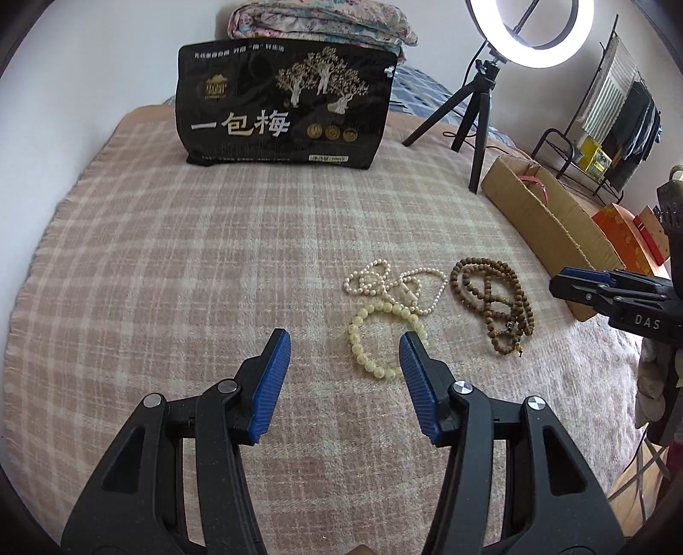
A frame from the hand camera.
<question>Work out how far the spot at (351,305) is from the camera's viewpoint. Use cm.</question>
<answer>19.5</answer>
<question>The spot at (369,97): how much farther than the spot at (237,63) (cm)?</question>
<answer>5.0</answer>
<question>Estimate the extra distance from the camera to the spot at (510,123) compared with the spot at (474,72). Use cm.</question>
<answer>29.9</answer>
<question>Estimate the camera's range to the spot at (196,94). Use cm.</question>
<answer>20.0</answer>
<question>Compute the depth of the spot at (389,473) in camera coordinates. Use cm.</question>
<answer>12.9</answer>
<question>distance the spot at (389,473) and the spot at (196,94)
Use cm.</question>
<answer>37.1</answer>
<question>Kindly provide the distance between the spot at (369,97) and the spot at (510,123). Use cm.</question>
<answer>205.9</answer>
